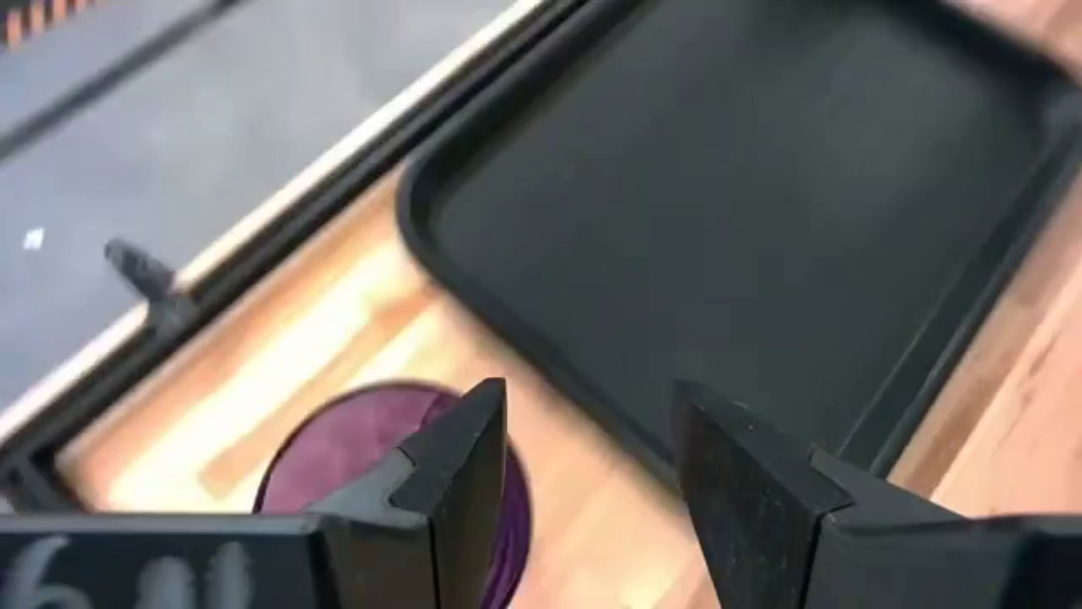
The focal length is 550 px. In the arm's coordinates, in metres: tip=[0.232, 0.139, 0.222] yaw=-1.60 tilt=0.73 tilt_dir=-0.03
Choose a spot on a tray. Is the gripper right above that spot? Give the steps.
Tray: at (731, 200)
Where the gripper would land: (561, 489)
Error right in the image ~ 0.124 m
Error up in the image ~ 0.199 m
Image right, in the arm's axes = (cos(yaw), sin(yaw)) = (cos(-1.60), sin(-1.60)) = (-0.029, -1.000)
Image up, in the arm's axes = (-sin(yaw), cos(yaw)) = (1.000, -0.029)
Move = error right * image right + error up * image up = 0.124 * (-0.029, -1.000) + 0.199 * (1.000, -0.029) = (0.195, -0.130) m
New position = tip + move = (0.232, 0.139) + (0.195, -0.130) = (0.427, 0.009) m
Length of the move = sqrt(0.195**2 + (-0.130)**2) = 0.234 m
Lined up (within 0.02 m)? 0.234 >= 0.02, so no
